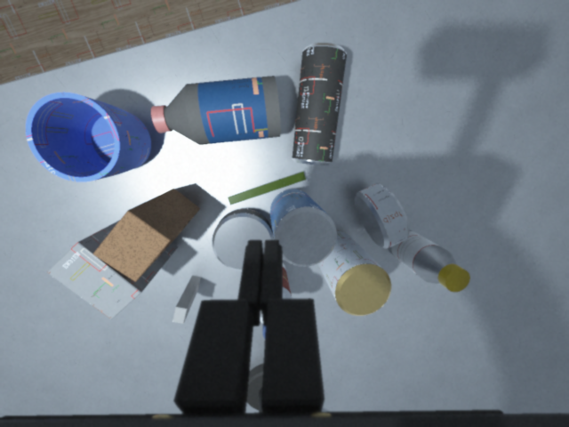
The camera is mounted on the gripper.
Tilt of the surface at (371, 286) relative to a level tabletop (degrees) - 0 degrees
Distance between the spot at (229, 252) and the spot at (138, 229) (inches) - 5.3 inches
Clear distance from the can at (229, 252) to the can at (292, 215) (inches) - 0.2 inches
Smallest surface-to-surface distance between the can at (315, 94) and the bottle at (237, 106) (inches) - 0.7 inches
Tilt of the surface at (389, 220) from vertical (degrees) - 78 degrees
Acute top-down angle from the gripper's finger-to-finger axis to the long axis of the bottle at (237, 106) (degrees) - 5 degrees
